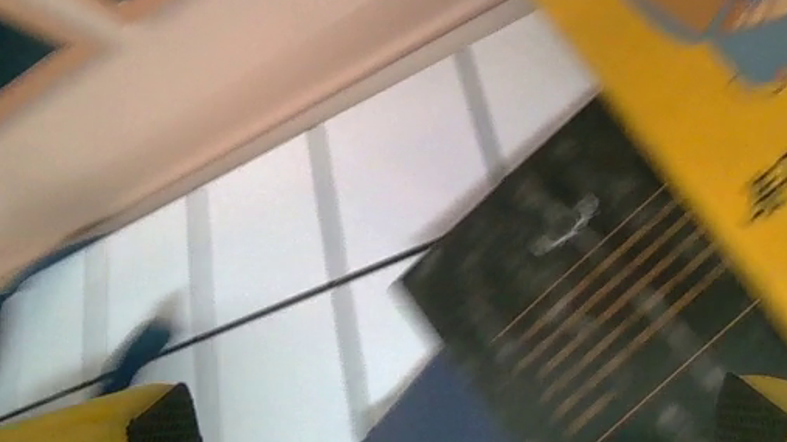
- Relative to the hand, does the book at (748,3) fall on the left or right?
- right
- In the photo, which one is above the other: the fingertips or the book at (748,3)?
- the book at (748,3)
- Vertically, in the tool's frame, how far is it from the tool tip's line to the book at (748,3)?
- up 3.0 centimeters
